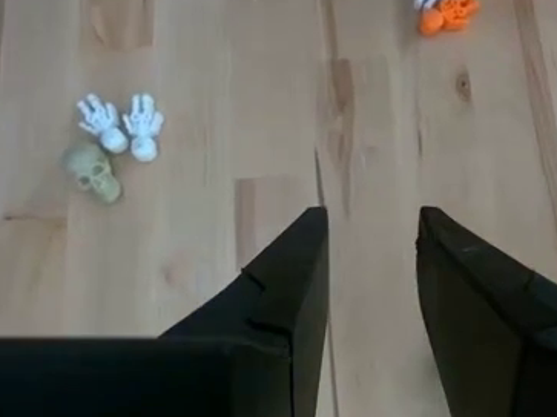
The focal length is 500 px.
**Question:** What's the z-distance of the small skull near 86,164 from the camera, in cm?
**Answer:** Around 24.8 centimetres

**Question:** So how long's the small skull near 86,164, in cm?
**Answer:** Around 3.5 centimetres

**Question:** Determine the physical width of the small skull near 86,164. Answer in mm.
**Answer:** Around 18 millimetres

